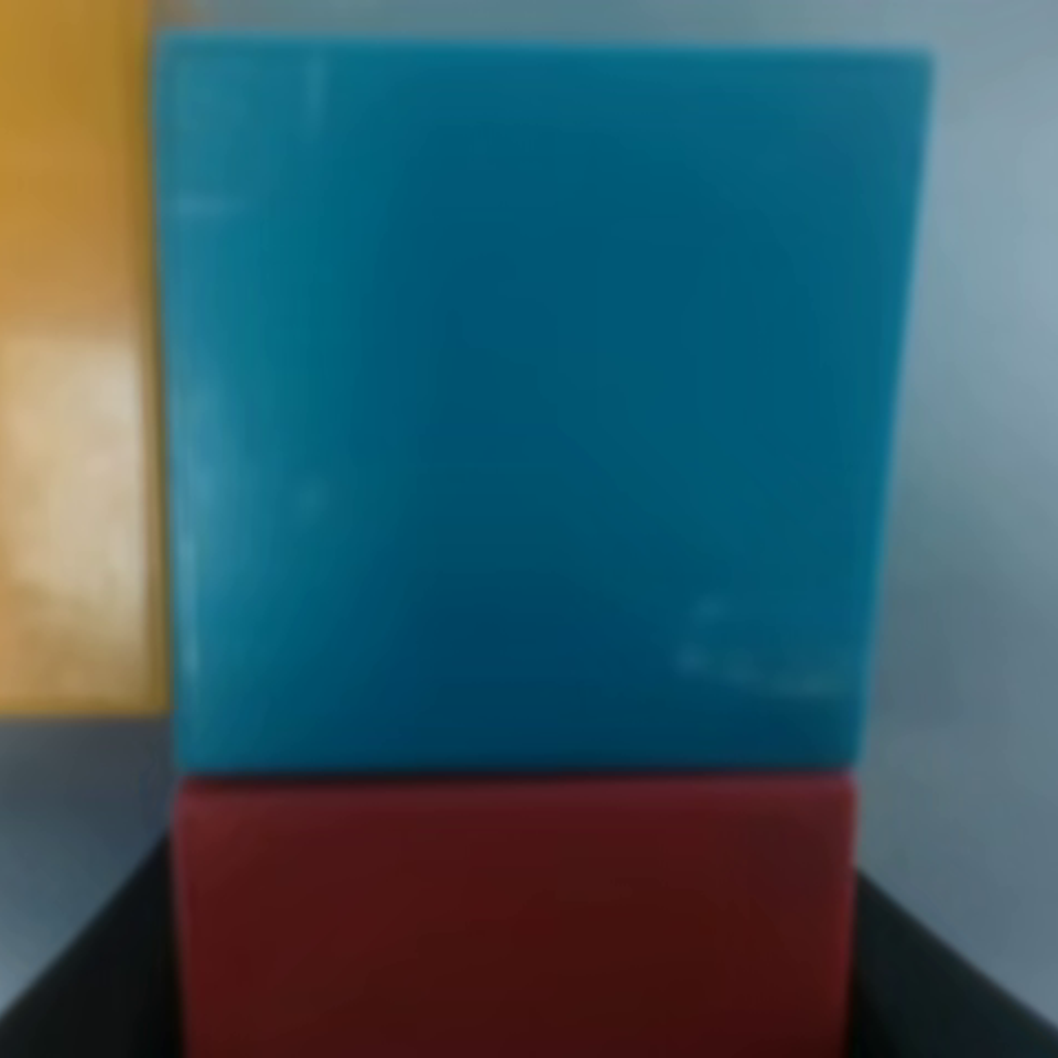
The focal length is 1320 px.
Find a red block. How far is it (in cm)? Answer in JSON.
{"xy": [516, 915], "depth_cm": 8.4}
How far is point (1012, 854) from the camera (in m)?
0.104
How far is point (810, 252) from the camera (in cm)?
7.8
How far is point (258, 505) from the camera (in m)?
0.079
